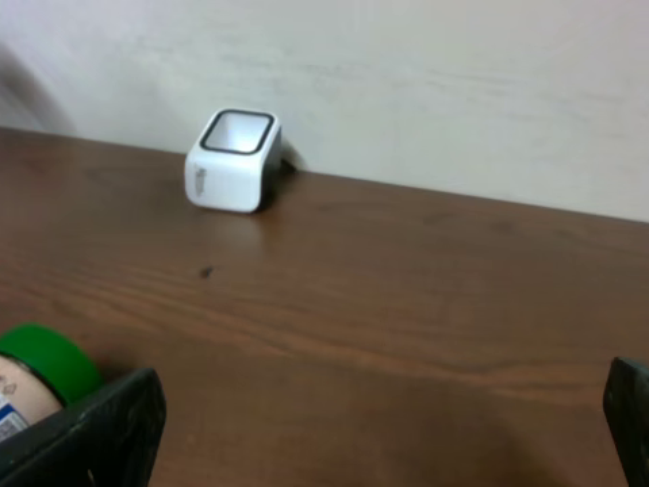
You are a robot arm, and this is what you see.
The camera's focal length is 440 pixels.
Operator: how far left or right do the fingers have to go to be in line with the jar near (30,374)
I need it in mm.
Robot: 172 mm left
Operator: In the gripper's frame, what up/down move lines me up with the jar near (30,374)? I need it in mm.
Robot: 78 mm down
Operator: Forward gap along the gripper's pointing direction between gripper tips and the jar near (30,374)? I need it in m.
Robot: approx. 0.096 m
